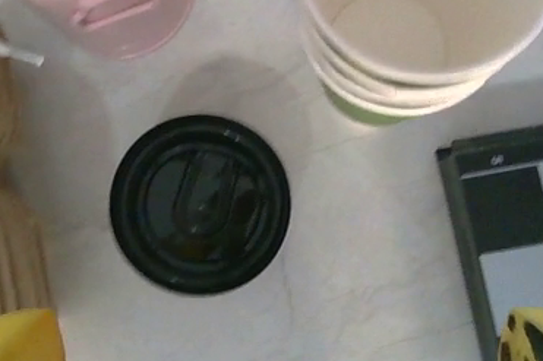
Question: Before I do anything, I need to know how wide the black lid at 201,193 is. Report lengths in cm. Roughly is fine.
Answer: 9 centimetres

